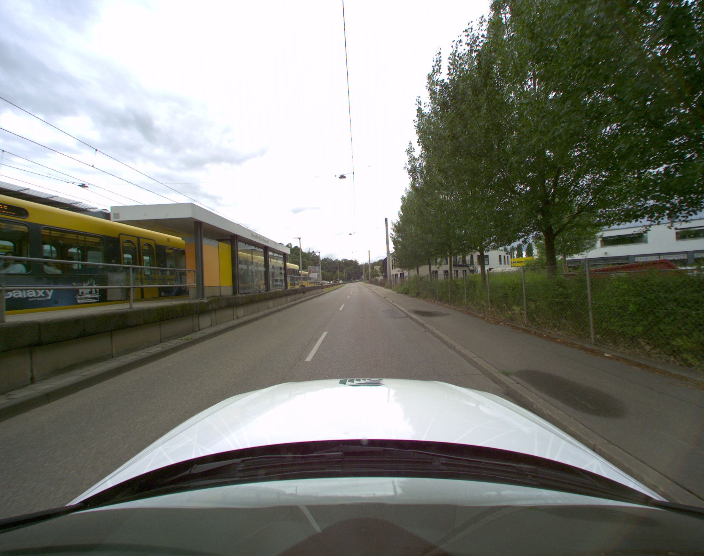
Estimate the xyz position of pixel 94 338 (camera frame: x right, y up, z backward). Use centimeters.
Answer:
(-451, -104, -477)

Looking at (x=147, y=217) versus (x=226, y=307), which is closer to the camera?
(x=147, y=217)

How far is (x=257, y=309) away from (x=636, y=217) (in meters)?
12.4

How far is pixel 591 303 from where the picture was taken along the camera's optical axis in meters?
4.89

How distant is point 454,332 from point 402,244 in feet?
56.3

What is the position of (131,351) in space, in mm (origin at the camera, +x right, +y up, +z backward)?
(-4443, -1459, -5484)

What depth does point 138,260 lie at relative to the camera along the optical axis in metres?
8.95

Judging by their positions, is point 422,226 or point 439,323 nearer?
point 439,323

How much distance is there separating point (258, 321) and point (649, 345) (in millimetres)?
10299

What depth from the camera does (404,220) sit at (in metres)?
23.1

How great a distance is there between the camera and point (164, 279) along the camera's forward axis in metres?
10.0

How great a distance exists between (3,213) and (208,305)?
4347mm

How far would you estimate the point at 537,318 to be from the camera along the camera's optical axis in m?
6.75

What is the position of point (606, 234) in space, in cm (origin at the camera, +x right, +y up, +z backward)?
(3544, 598, -3640)

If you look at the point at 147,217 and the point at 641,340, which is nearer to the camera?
the point at 641,340

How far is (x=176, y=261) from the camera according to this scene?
13.9 m

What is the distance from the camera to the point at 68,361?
171 inches

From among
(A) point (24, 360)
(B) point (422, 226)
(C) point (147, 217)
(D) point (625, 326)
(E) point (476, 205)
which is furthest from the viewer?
(B) point (422, 226)

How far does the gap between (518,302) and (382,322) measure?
4.25m

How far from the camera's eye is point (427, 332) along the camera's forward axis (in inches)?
297

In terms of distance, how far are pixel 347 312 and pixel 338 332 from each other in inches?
203

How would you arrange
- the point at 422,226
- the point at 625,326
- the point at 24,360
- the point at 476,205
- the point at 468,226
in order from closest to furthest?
the point at 24,360 < the point at 625,326 < the point at 476,205 < the point at 468,226 < the point at 422,226

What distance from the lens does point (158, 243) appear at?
9875mm
